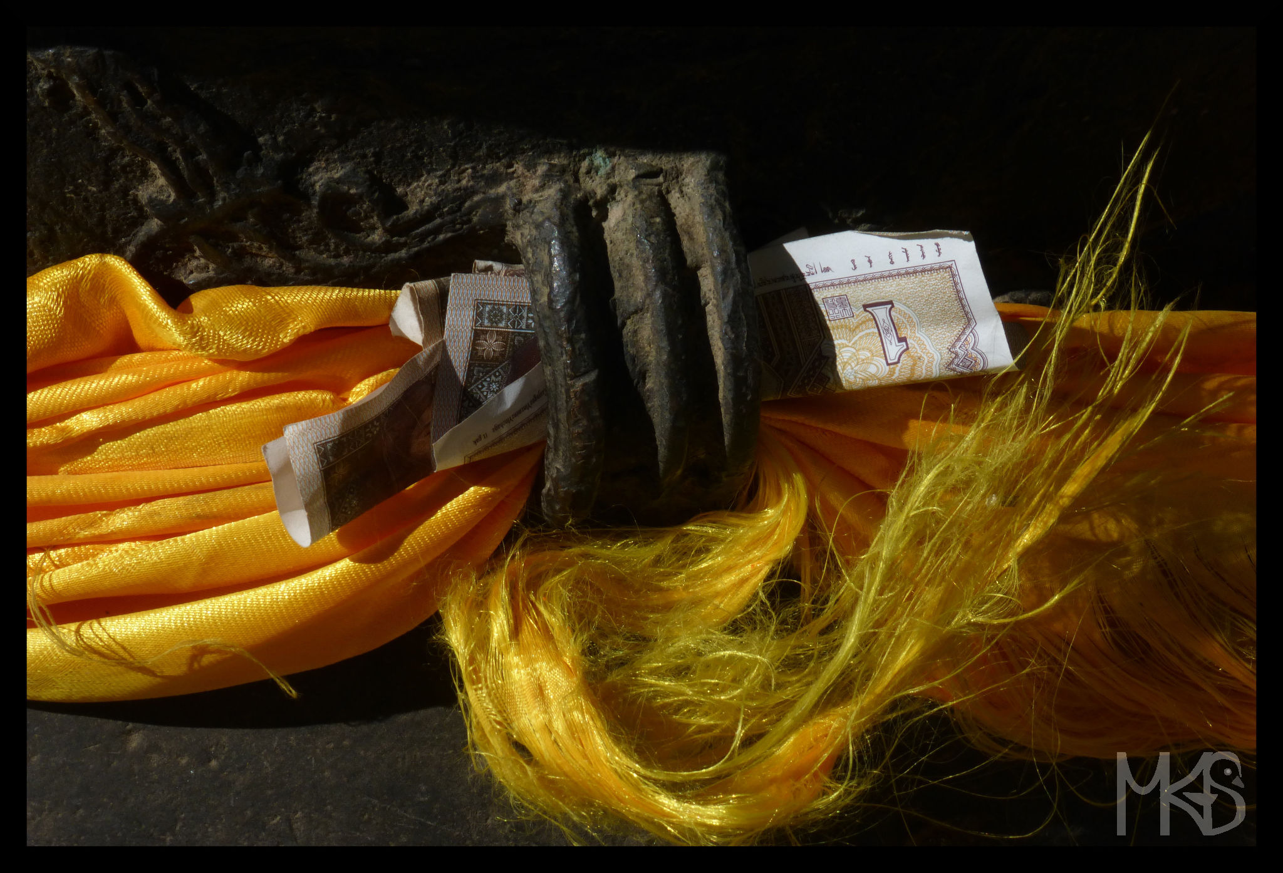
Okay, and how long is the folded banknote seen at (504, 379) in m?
Approximately 0.117m.
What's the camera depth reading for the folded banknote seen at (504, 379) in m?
Approximately 0.174m.
